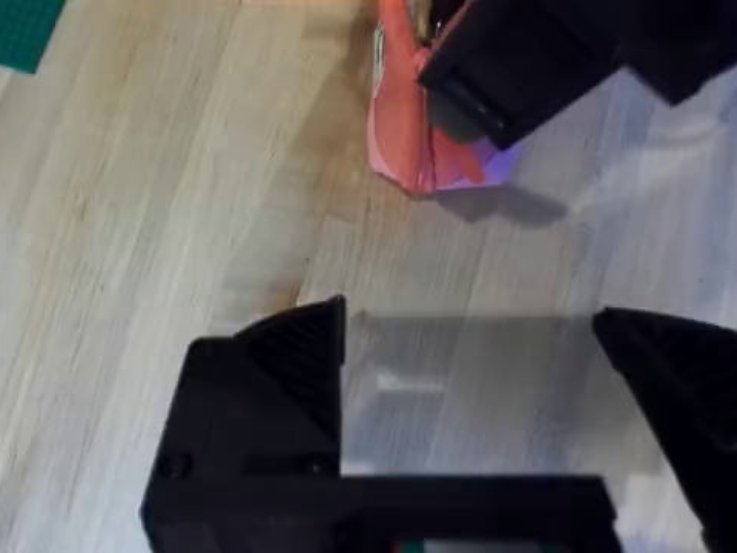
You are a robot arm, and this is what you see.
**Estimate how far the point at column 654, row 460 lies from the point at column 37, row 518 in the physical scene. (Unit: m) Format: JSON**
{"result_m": 0.333}

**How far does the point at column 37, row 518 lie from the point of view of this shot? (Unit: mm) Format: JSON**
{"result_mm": 307}

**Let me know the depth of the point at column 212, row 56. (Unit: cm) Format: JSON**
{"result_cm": 34.5}

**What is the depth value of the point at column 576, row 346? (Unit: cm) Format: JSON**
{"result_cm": 29.6}

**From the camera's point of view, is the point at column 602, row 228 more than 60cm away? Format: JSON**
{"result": false}

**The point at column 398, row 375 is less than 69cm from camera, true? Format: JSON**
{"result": true}

